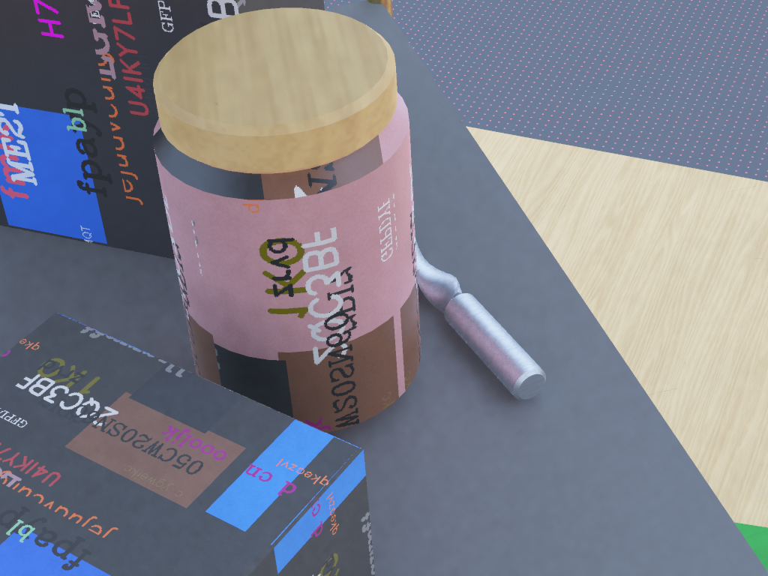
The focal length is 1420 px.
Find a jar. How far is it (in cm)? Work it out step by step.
Location: (292, 211)
Edges: (169, 227), (413, 214)
Span in the image = √((413 − 169)² + (227 − 214)²) = 244 px
Physical span ≈ 7.0 cm
Distance from the camera = focal length × physical span / span in the image = 1420 × 7.0 / 244 = 40.7 cm
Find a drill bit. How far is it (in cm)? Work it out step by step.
Location: (481, 331)
Edges: (458, 333), (484, 309)
Span in the image = √((484 − 458)² + (333 − 309)²) = 35 px
Physical span ≈ 1.2 cm
Distance from the camera = focal length × physical span / span in the image = 1420 × 1.2 / 35 = 48.7 cm
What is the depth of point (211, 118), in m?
0.368
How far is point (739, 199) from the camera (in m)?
1.009
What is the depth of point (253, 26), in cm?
40.5
